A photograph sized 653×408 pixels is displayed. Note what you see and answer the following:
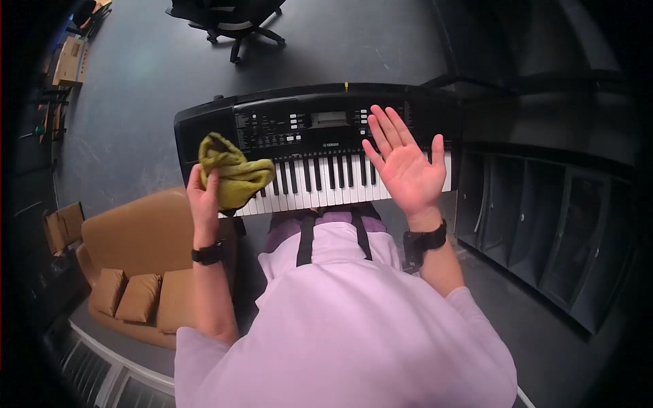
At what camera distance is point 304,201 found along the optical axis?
601 mm

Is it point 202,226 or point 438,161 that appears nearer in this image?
point 438,161

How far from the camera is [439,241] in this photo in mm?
342

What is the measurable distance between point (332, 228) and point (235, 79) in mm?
1360

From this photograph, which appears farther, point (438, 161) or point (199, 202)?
point (199, 202)

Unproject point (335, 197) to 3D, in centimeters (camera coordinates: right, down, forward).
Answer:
(0.9, -1.0, 61.0)

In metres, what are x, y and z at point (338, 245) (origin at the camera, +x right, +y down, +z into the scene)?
(0.015, 0.099, 0.459)

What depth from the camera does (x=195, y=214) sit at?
13.44 inches

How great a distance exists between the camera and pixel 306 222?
585mm

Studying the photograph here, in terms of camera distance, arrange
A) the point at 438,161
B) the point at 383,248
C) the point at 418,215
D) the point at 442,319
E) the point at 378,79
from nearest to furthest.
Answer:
the point at 442,319 < the point at 438,161 < the point at 418,215 < the point at 383,248 < the point at 378,79

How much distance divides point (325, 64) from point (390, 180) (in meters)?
1.339

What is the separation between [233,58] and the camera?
45.02 inches

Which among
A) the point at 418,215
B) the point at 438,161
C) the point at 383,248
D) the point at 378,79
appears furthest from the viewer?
the point at 378,79

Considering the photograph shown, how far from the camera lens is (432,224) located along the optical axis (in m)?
0.336

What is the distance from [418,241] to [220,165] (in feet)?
1.238

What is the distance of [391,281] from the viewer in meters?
0.321

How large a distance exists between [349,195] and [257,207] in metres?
0.272

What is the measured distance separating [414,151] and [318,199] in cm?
34.1

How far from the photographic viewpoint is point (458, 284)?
35.1 cm

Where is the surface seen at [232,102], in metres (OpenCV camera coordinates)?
(-0.276, -0.275, 0.484)

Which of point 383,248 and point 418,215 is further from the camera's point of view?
point 383,248

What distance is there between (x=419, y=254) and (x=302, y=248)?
253 millimetres

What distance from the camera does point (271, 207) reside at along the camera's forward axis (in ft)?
1.945
